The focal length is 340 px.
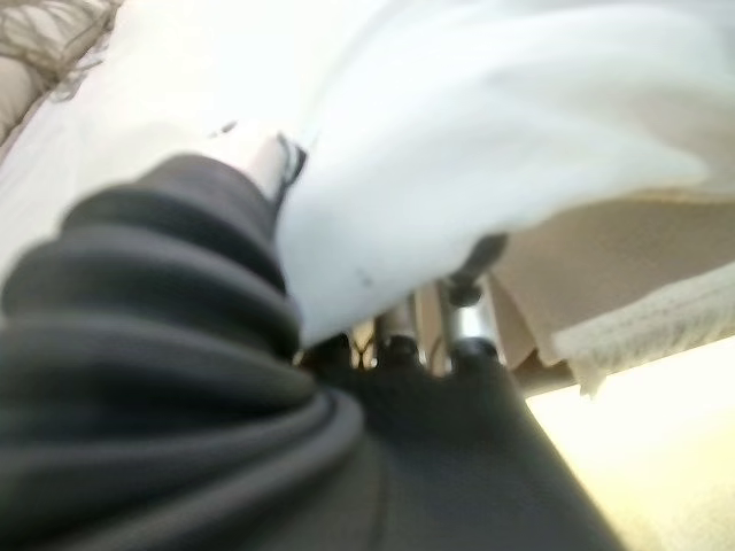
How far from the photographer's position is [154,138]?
0.45 m

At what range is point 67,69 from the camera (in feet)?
2.60

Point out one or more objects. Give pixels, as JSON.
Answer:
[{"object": "white fabric", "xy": [461, 150]}]
